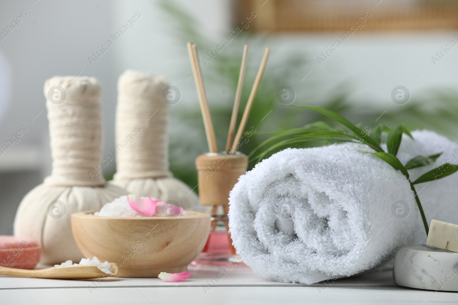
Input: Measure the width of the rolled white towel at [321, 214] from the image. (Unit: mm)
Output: 99mm
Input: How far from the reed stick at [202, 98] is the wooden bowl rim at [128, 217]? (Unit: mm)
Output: 145mm
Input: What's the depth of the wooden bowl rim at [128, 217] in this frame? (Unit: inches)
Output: 20.6in
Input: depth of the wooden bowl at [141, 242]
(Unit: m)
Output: 0.524m
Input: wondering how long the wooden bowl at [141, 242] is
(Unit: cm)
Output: 10.2cm
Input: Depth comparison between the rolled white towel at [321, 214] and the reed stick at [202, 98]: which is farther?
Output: the reed stick
